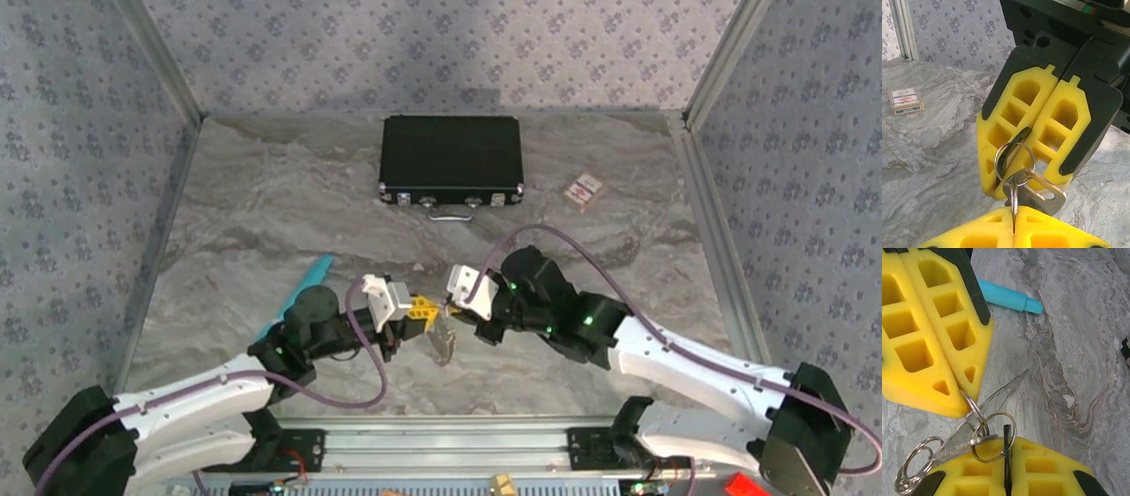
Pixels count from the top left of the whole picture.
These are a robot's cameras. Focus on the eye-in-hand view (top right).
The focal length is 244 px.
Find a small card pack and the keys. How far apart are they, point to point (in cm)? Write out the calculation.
Small card pack: pixel (906, 100), depth ≈ 50.2 cm
Keys: pixel (1048, 193), depth ≈ 10.5 cm
Difference across the image ≈ 24.5 cm
Depth difference = 50.2 - 10.5 = 39.7 cm
Distance = sqrt(difference across the image^2 + depth difference^2) = sqrt(24.5^2 + 39.7^2) = 46.7 cm
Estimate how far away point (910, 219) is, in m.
0.30
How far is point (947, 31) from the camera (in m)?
0.76
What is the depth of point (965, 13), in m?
0.71
